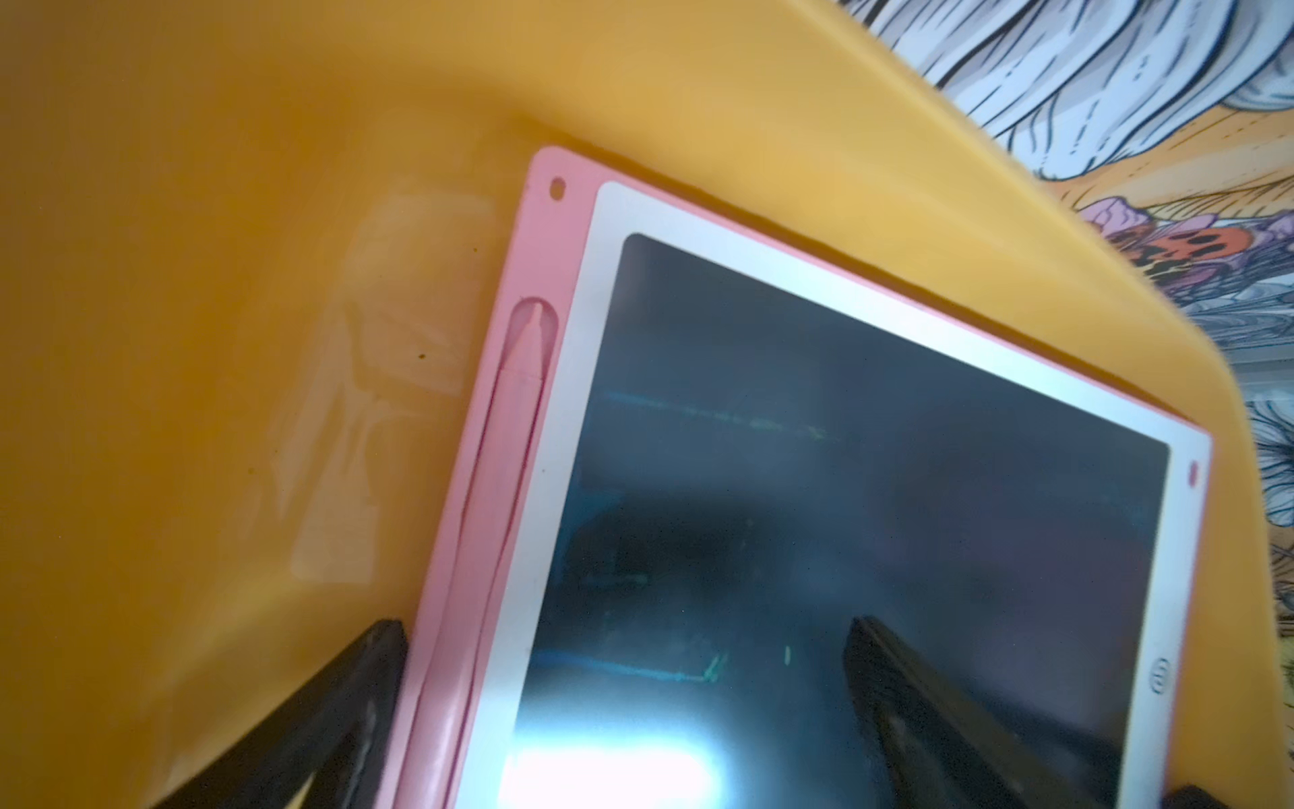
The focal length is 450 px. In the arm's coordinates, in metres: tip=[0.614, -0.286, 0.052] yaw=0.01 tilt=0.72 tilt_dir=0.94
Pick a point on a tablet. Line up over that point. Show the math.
Tablet: at (757, 456)
Where the gripper would land: (610, 627)
Offset right in the image ≈ 0.034 m
Offset up in the image ≈ 0.037 m
Image right, in the arm's axes = (cos(yaw), sin(yaw)) = (cos(0.01), sin(0.01)) = (1.000, 0.010)
Image up, in the arm's axes = (-sin(yaw), cos(yaw)) = (-0.010, 1.000)
Move = offset right × image right + offset up × image up = 0.034 × (1.000, 0.010) + 0.037 × (-0.010, 1.000) = (0.034, 0.037) m
New position = tip + move = (0.614, -0.286) + (0.034, 0.037) = (0.648, -0.249) m
Length of the move = √(0.034² + 0.037²) = 0.050 m
Lined up before moving (within 0.02 m)? 0.050 ≥ 0.02, so no
